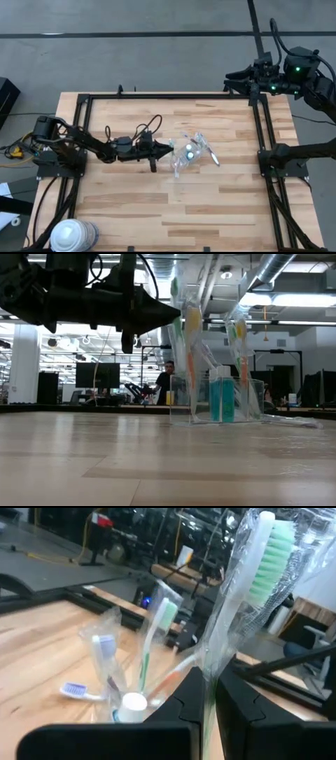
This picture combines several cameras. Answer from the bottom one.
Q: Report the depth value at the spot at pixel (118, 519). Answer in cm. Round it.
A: It's 420 centimetres away.
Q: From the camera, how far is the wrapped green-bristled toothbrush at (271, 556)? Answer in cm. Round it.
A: I'd say 9 centimetres.
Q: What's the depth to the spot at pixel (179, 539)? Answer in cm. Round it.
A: 410 centimetres.
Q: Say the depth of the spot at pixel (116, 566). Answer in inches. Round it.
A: Depth: 187 inches.
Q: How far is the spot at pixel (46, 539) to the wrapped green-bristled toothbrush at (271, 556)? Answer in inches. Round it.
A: Close to 212 inches.
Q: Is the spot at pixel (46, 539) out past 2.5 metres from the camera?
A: yep
